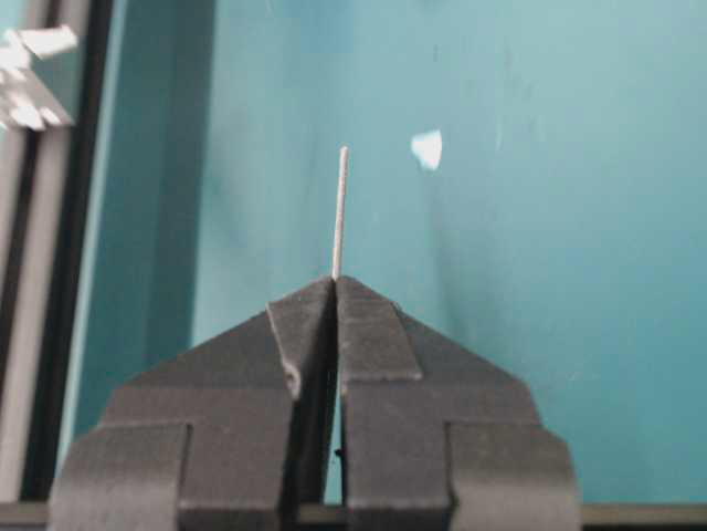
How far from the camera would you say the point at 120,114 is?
9.63 inches

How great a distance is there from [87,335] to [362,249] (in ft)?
0.291

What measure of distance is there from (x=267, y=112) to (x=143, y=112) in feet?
0.141

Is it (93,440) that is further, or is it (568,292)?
(568,292)

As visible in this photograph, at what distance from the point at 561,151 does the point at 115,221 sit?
5.75 inches

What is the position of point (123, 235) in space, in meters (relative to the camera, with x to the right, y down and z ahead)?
(-0.073, -0.013, 0.231)

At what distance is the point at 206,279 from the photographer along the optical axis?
8.83 inches

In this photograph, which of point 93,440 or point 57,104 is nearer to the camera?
point 93,440

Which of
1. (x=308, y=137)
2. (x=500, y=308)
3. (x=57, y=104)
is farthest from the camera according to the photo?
(x=308, y=137)

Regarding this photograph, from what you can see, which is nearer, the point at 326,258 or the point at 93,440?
the point at 93,440

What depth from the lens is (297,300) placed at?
130 millimetres

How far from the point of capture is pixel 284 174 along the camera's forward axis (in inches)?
9.22

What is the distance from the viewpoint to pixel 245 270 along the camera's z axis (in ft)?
0.737

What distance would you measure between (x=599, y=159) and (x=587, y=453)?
92 millimetres

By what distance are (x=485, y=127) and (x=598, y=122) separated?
3.7 centimetres

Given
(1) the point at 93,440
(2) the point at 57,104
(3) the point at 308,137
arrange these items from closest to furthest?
1. (1) the point at 93,440
2. (2) the point at 57,104
3. (3) the point at 308,137

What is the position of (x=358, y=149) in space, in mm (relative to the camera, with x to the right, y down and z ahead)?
(3, -41, 236)

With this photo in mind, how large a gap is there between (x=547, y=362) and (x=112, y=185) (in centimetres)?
14.9

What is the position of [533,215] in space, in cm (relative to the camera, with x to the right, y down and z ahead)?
(5.8, -1.9, 22.5)

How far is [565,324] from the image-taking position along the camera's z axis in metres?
0.214

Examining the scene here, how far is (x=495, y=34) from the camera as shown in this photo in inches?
9.72

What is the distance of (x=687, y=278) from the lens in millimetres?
216

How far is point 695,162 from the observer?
0.228 metres
